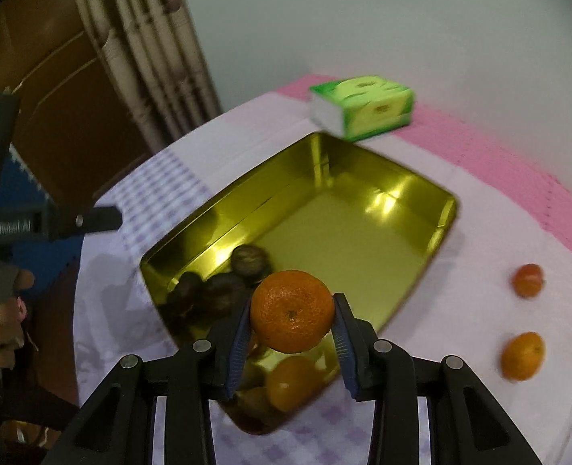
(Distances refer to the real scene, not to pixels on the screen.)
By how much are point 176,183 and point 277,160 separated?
175 mm

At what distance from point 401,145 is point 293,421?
0.344m

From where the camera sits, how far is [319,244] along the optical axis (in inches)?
9.00

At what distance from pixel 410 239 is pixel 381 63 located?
0.388 m

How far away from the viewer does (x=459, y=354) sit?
14.2 cm

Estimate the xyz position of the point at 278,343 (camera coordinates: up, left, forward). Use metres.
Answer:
(-0.047, 0.003, 0.099)

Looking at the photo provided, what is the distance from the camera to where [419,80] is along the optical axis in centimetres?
34.5

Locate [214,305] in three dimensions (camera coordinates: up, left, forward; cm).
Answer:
(-5.7, 5.6, 18.3)

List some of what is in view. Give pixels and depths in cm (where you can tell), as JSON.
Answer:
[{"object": "orange mandarin", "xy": [292, 316], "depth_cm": 10.0}, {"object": "small red-orange fruit", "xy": [527, 279]}, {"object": "gold tin", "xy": [350, 236], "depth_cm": 22.8}]

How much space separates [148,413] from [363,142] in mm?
358

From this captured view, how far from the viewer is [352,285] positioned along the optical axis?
19.9 cm

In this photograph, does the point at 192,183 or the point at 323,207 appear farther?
the point at 192,183

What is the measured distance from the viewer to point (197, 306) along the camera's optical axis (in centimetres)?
18.8

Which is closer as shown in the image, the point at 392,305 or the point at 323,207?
the point at 392,305

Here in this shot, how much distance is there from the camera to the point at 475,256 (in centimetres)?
18.9

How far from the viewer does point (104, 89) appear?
28.16 inches

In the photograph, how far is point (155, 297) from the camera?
17.5 centimetres

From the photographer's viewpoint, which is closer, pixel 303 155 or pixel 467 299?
pixel 467 299
